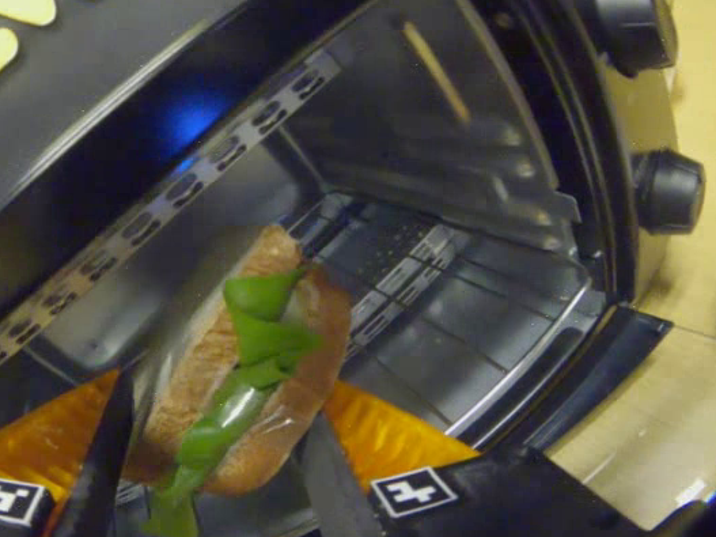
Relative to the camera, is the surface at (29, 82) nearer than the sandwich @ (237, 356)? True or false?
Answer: False
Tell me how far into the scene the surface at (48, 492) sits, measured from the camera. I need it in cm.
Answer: 5.8
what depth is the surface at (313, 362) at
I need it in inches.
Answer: 4.3
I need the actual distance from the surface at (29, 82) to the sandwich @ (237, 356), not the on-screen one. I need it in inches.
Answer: 18.3
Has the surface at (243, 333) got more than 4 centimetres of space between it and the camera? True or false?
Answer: True
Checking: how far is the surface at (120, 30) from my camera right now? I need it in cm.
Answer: 36.2
